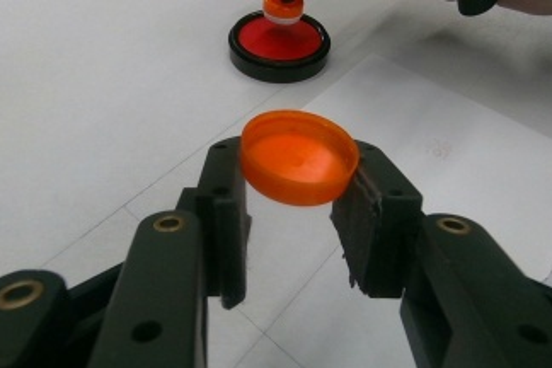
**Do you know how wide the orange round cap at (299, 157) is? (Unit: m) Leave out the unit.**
0.033

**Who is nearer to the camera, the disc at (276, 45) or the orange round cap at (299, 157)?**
orange round cap

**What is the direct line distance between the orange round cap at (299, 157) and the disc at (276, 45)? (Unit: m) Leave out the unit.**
0.167

